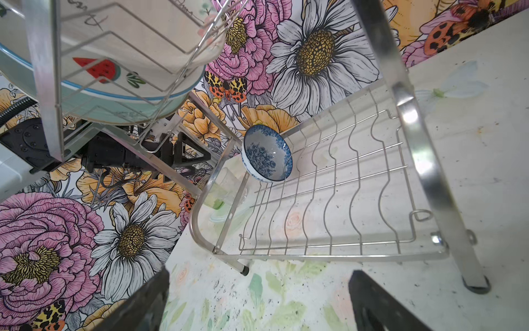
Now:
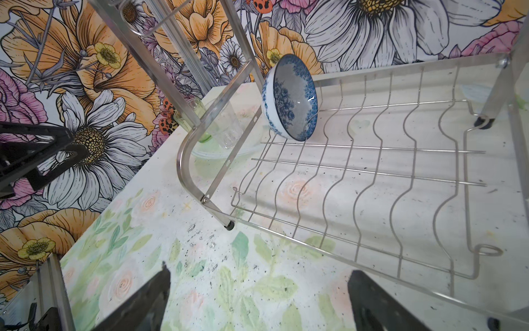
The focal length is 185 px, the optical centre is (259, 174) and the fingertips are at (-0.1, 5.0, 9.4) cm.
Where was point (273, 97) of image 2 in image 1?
[249, 157]
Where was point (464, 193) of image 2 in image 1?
[395, 177]
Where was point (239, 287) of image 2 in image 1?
[259, 325]
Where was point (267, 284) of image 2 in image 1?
[281, 313]
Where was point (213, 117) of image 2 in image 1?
[210, 185]
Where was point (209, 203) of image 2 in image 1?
[220, 252]
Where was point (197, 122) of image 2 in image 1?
[199, 192]
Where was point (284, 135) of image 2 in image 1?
[266, 181]
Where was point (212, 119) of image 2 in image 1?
[210, 186]
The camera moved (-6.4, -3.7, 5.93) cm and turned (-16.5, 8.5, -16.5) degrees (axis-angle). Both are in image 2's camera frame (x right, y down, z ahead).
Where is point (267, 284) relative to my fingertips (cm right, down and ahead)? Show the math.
Match in image 1: (281, 313)
Lens distortion: small
Without the rotation = (281, 313) rotated by (16.5, -8.5, 16.5) degrees = (225, 241)
Disparity in y = 241 − 284 = -43 px
Pixels from centre = 241 − 174 = 67 px
Depth = (focal length × move down − pixels from centre × move ahead) ÷ disparity = (185 × (-3.7) − 67 × 5.93) ÷ (-43) = (-684.5 − 397.31) ÷ (-43) = -1081.81 ÷ (-43) = 25.2 cm
Right of the camera ≈ 1.1 cm
Down from the camera ≈ 13.9 cm
Offset = (right, down, depth) − fingertips = (1.1, 13.9, 25.2) − (-0.1, 5.0, 9.4) = (1.2, 8.9, 15.8) cm
Is that point where the fingertips would close? no
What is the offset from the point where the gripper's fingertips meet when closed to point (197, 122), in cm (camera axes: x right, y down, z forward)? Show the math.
Match in image 1: (199, 192)
Lens distortion: small
Without the rotation = (199, 192) rotated by (16.5, -8.5, 16.5) degrees = (170, 114)
Disparity in x = 170 − 197 = -27 px
Pixels from centre = 170 − 259 = -89 px
Depth = (focal length × move right − pixels from centre × move ahead) ÷ disparity = (185 × (-6.4) − (-89) × 5.93) ÷ (-27) = (-1184 − (-527.77)) ÷ (-27) = -656.23 ÷ (-27) = 24.3 cm
Right of the camera ≈ -8.1 cm
Down from the camera ≈ -6.5 cm
Offset = (right, down, depth) − fingertips = (-8.1, -6.5, 24.3) − (-0.1, 5.0, 9.4) = (-8.0, -11.5, 14.9) cm
Is that point where the fingertips would close? no
